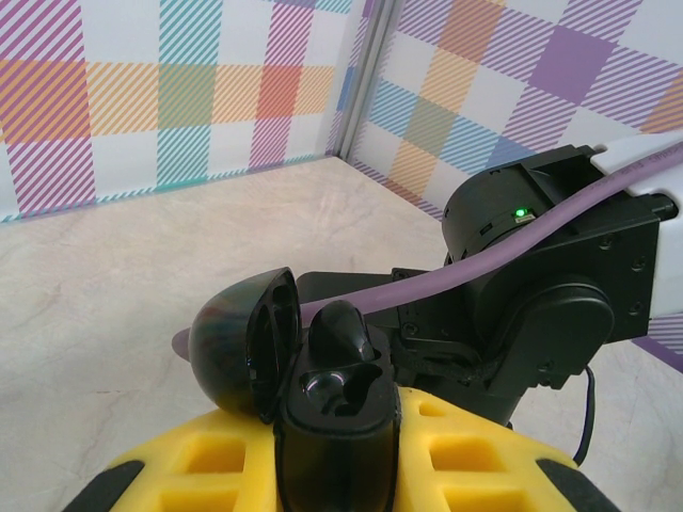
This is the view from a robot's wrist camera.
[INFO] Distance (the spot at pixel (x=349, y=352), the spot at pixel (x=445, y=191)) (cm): 78.5
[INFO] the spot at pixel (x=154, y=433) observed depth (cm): 32.6
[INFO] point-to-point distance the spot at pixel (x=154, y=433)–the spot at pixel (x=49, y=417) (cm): 7.7
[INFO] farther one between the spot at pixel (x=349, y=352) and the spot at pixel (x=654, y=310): spot at pixel (x=654, y=310)
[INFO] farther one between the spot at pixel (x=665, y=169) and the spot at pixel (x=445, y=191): spot at pixel (x=445, y=191)
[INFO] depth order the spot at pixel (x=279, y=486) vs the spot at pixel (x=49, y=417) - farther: spot at pixel (x=49, y=417)
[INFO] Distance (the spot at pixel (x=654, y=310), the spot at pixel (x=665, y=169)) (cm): 5.4
